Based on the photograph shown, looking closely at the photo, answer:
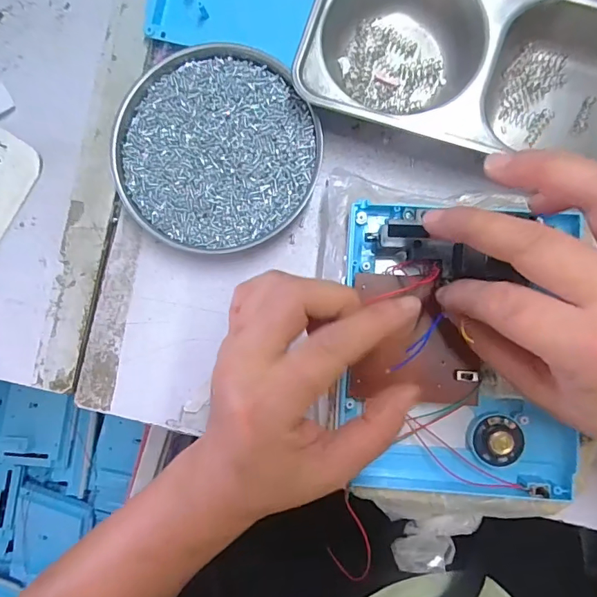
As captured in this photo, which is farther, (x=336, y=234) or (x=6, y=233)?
(x=6, y=233)

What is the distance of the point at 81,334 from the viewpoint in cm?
31.1

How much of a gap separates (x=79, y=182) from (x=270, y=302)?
19.4 cm

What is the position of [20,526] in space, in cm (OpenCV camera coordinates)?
(-45.3, 37.2, 72.8)

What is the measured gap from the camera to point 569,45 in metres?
0.293

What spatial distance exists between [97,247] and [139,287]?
40 mm

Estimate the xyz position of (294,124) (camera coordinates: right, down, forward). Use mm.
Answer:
(-3, -115, 296)

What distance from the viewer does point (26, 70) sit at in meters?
0.324

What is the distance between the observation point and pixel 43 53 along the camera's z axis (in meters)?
0.323

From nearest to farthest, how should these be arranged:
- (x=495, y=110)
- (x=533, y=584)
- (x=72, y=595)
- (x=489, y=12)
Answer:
(x=72, y=595) < (x=489, y=12) < (x=495, y=110) < (x=533, y=584)

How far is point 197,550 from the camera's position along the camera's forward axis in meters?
0.238

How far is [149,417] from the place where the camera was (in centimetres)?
30.9

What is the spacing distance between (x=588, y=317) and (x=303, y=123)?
205 millimetres

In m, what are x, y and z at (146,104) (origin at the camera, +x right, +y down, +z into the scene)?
(-0.103, -0.131, 0.303)

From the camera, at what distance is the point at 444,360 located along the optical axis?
0.259 m

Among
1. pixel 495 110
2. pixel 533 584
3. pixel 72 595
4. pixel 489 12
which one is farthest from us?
pixel 533 584

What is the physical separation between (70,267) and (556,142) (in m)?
0.342

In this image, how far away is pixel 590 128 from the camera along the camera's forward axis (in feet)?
0.968

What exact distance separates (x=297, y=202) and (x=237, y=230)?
44mm

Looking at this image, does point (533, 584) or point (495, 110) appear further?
point (533, 584)

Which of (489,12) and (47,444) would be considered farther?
(47,444)

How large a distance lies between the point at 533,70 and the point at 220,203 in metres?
0.226

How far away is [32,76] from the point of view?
12.68 inches
